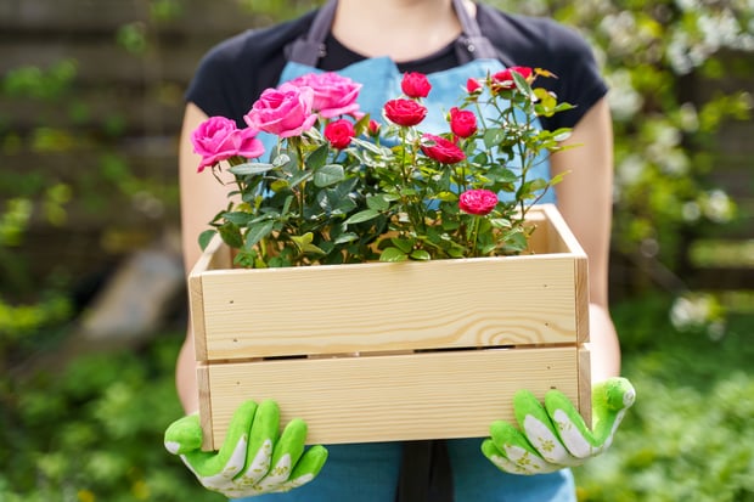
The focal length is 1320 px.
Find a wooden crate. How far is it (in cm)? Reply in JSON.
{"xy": [393, 339], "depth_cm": 113.2}
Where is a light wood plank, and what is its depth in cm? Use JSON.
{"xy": [394, 390], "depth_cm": 114.4}
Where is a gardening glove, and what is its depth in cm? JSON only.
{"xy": [248, 452], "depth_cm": 113.6}
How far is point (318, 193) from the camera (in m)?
1.175
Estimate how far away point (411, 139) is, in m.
1.185
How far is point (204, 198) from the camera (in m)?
1.358
